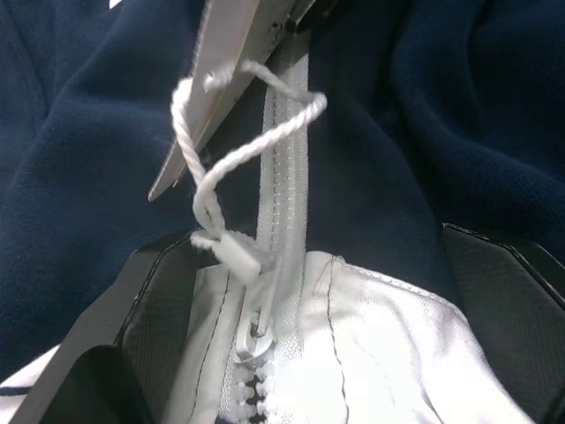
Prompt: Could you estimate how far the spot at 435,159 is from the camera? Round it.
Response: about 0.10 metres

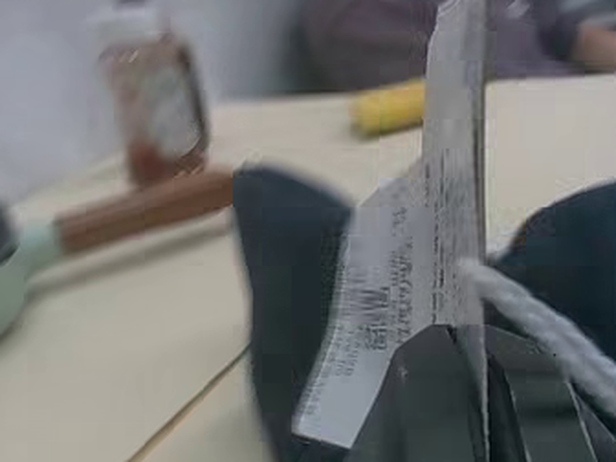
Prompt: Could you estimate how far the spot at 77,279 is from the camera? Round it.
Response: about 0.47 metres

